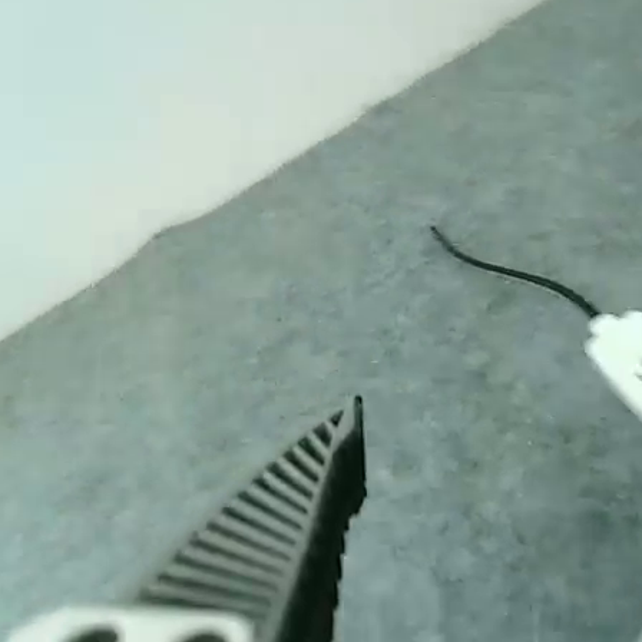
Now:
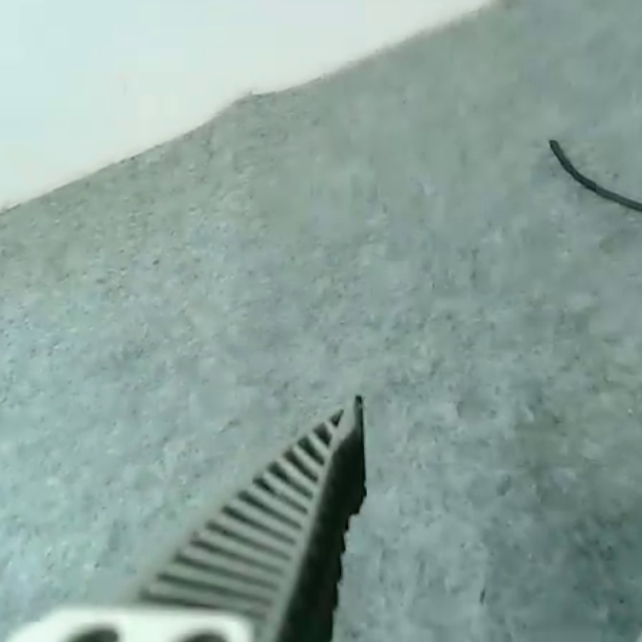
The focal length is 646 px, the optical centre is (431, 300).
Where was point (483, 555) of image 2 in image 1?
[434, 593]
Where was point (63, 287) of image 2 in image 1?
[17, 435]
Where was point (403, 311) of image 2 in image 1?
[333, 397]
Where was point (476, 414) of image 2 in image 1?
[408, 473]
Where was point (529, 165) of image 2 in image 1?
[418, 250]
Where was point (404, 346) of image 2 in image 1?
hidden
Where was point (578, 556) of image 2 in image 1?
[510, 573]
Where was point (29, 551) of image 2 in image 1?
out of view
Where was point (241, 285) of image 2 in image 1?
[186, 403]
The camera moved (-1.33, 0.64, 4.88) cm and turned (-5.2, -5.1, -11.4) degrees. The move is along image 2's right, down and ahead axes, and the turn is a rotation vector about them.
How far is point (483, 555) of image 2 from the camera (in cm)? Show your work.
In image 1: (434, 593)
Lens distortion: small
Without the rotation = (434, 593) rotated by (5.2, 5.1, 11.4) degrees = (440, 526)
Parallax in x = 440 − 483 = -43 px
Pixels from centre = 440 − 431 = 9 px
Depth = (focal length × move right − pixels from centre × move ahead) / parallax = (646 × (-1.33) − 9 × 4.88) / (-43) = (-859.18 − 43.92) / (-43) = -903.1 / (-43) = 21.0 cm
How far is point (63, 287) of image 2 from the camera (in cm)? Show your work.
In image 1: (17, 435)
Lens distortion: small
Without the rotation = (17, 435) rotated by (5.2, 5.1, 11.4) degrees = (85, 296)
Parallax in x = 85 − 63 = 22 px
Pixels from centre = 85 − 431 = -346 px
Depth = (focal length × move right − pixels from centre × move ahead) / parallax = (646 × (-1.33) − (-346) × 4.88) / 22 = (-859.18 − (-1688.48)) / 22 = 829.3 / 22 = 37.7 cm
